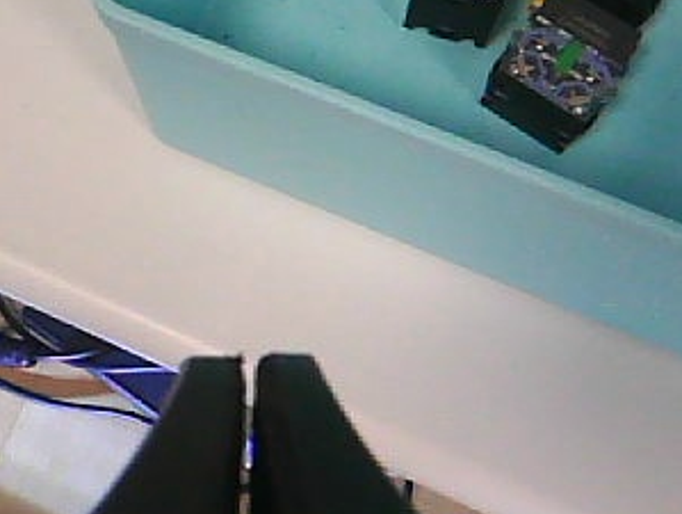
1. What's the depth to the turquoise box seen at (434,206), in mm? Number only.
324
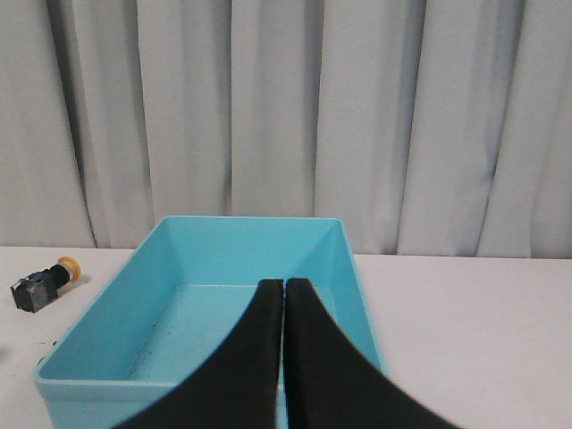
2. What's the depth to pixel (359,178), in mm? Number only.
643
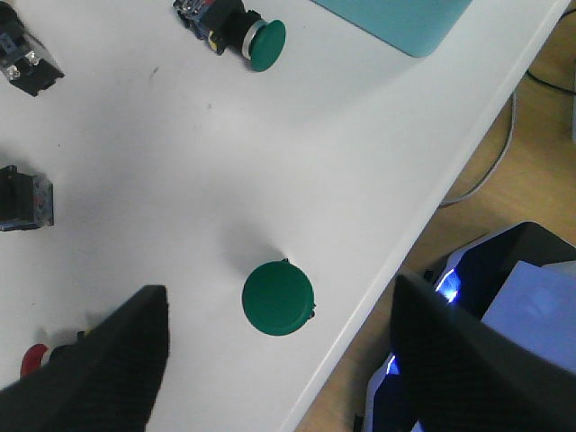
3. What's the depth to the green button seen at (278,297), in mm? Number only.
230
